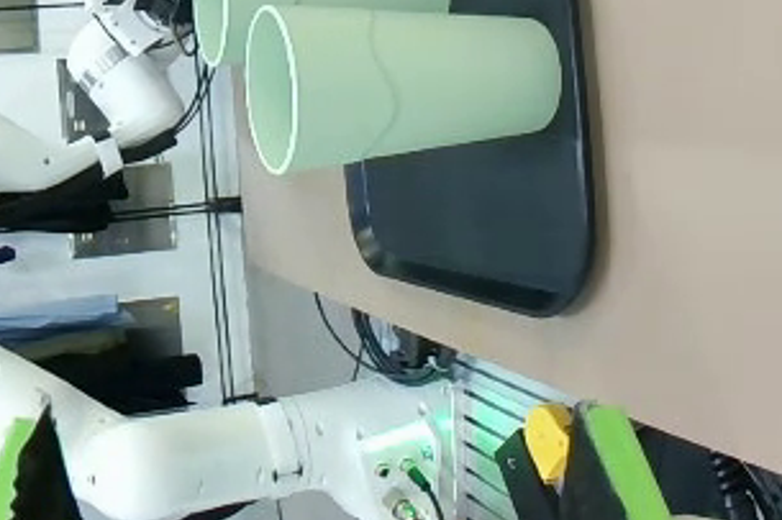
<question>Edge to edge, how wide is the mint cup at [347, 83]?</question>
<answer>7.1 centimeters.</answer>
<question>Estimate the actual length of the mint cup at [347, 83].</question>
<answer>17.2 centimeters.</answer>
